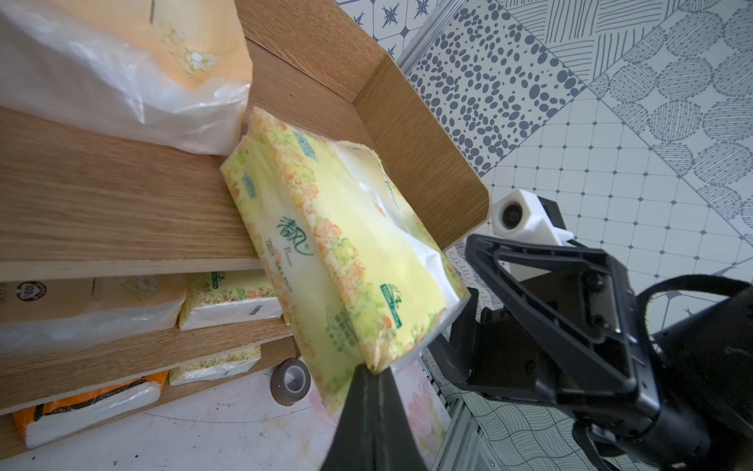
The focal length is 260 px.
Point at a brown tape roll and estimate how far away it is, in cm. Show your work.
Pixel: (291, 376)
Edge pixels: (277, 369), (304, 396)
Size in pixels = √((304 − 277)² + (396 − 369)²) = 38 px
Real size ≈ 5.8 cm
Depth = focal length × real size ÷ size in pixels = 260 × 5.8 ÷ 38 = 39.7 cm
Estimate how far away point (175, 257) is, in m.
0.108
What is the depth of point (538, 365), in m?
0.144
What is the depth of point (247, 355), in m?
0.350
